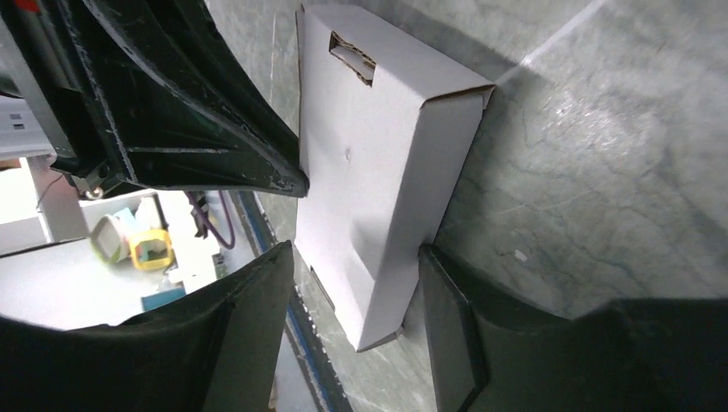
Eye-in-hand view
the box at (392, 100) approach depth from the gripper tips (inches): 0.4
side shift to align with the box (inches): right by 0.5
